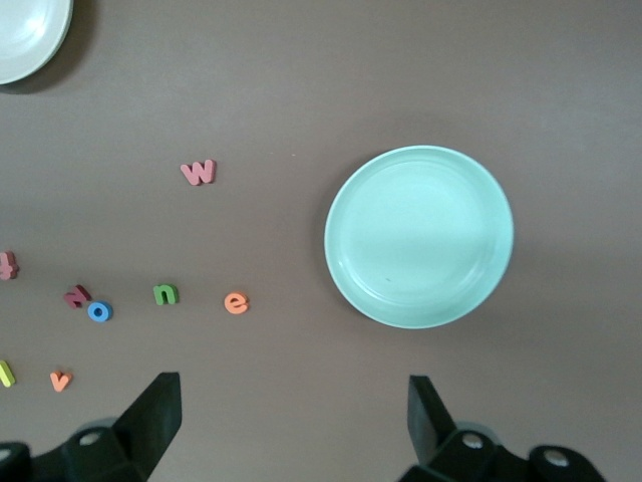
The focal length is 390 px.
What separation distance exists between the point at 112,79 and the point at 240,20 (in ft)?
0.493

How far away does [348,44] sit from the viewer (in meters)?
0.394

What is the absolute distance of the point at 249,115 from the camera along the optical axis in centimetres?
41.3

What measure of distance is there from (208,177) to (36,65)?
200mm

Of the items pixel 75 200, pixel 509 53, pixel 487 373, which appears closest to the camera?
pixel 509 53

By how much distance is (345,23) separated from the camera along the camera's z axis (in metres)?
0.390

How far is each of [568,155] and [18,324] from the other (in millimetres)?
673

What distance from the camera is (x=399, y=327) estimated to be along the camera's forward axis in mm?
461

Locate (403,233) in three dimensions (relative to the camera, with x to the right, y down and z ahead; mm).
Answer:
(89, -10, 429)

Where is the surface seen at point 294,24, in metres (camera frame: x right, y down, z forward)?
(-0.030, -0.221, 0.392)

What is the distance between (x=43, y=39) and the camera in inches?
15.45

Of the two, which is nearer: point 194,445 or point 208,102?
point 208,102

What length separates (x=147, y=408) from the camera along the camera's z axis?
0.400 feet

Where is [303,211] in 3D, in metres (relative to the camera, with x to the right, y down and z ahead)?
(-0.022, -0.035, 0.434)

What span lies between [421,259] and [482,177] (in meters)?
0.108

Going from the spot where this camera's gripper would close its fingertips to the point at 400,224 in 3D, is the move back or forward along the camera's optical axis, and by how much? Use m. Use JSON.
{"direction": "forward", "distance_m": 0.263}

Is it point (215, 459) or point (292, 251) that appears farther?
point (215, 459)

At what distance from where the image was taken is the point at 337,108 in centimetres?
40.8

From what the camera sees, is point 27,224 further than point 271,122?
Yes

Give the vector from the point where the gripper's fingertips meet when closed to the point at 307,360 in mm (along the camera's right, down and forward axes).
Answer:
(-9, 85, 311)

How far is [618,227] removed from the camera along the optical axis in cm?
42.5

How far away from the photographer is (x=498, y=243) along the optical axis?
416 millimetres

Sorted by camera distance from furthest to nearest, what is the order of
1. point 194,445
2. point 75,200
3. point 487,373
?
point 194,445
point 487,373
point 75,200

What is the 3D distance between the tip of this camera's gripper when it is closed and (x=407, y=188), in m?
0.296

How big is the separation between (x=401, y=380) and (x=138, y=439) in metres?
0.406

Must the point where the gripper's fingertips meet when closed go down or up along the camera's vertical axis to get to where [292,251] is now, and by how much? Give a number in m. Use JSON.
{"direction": "up", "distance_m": 0.049}

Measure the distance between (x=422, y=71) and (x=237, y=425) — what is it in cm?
47.5
